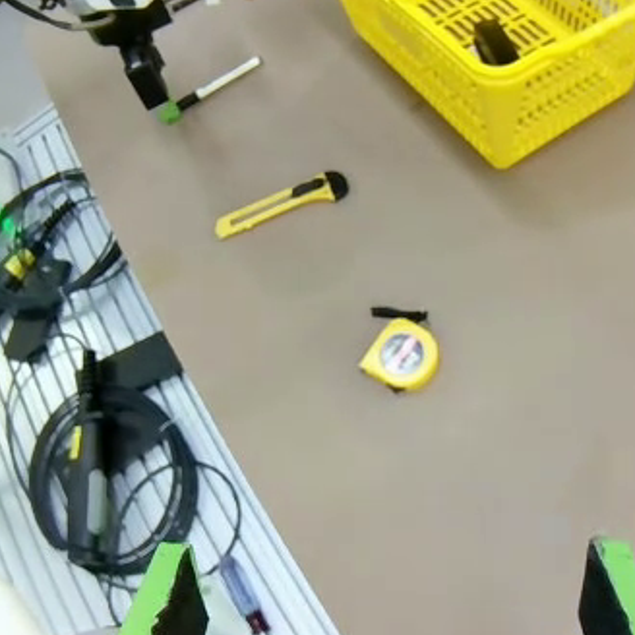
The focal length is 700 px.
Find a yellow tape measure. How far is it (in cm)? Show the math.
Position in the image: (405, 357)
Edge pixels: (396, 390), (405, 313)
Size in pixels = sqrt((405 - 396)^2 + (390 - 313)^2) = 78 px
True size: about 7.1 cm
Distance = focal length * true size / size in pixels = 700 * 7.1 / 78 = 63.7 cm
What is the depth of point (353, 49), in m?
0.788
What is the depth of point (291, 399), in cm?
64.2
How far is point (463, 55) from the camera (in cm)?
52.6
